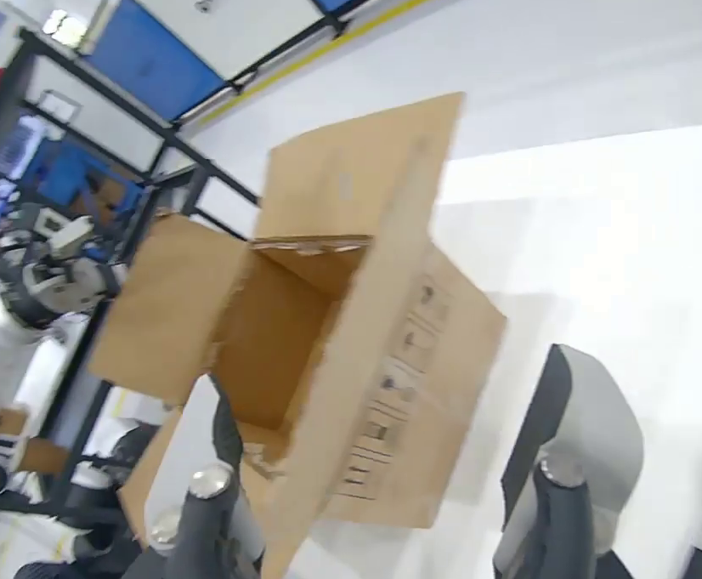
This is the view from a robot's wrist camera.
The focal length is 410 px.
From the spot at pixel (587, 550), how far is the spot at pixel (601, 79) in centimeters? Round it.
around 161 cm

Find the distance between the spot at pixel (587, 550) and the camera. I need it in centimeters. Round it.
around 6 cm

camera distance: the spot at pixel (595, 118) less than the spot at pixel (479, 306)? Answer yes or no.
no

